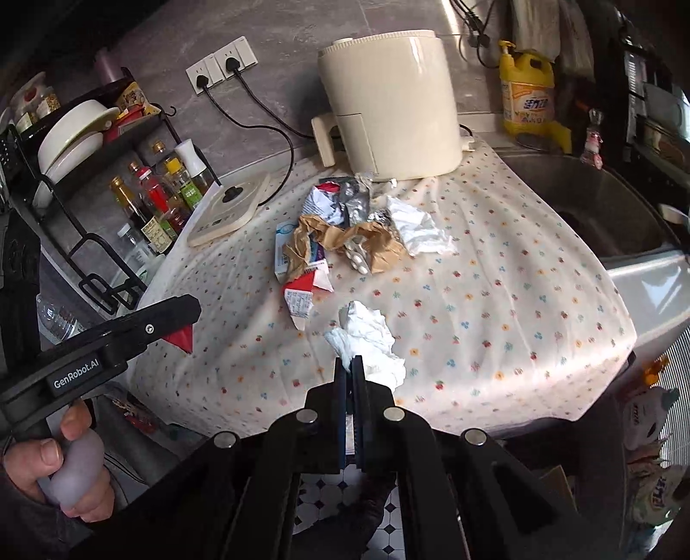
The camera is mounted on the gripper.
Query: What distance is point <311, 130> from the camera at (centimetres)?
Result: roughly 55.4 centimetres
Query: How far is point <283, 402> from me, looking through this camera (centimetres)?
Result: roughly 23.5 centimetres
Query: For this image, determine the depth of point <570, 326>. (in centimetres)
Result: roughly 18.1 centimetres
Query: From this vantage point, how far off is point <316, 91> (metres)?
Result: roughly 0.475 metres
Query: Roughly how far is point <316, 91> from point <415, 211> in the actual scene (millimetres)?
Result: roughly 426 millimetres
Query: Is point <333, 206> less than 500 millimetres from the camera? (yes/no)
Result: yes
